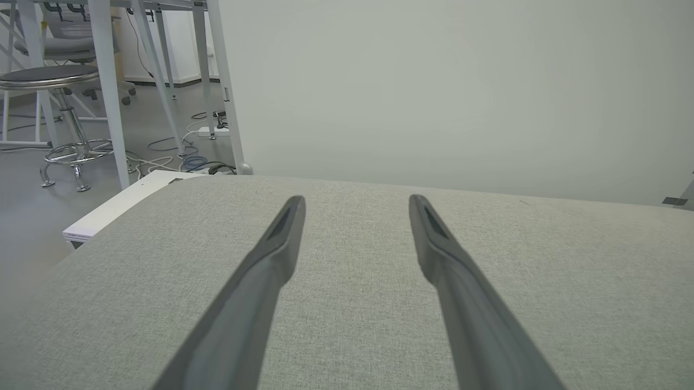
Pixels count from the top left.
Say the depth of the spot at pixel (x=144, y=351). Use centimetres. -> The depth is 20.9cm.
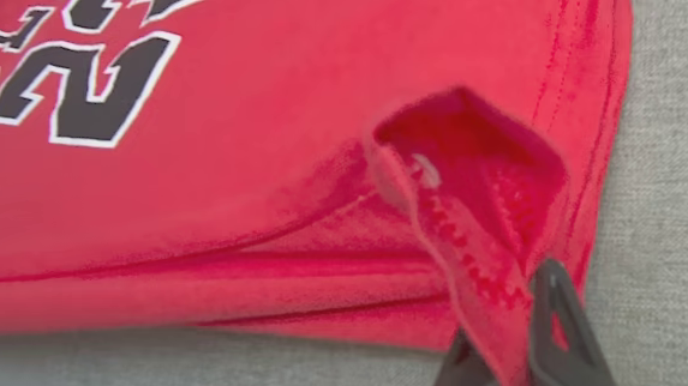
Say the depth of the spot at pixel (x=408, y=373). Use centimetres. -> The depth is 14.6cm.
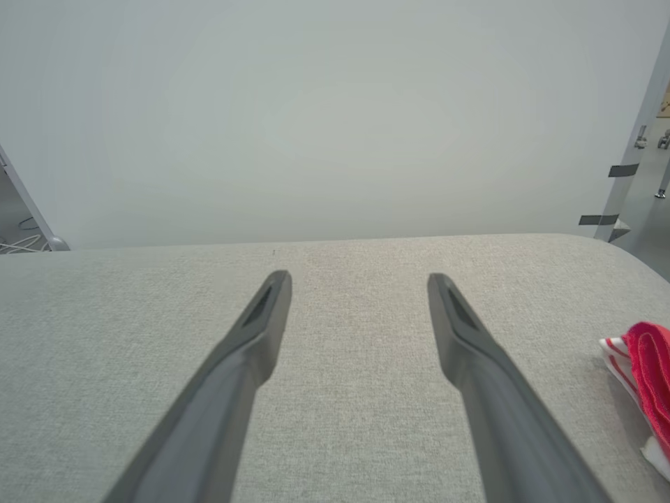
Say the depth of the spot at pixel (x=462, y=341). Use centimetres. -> The depth is 7.9cm.
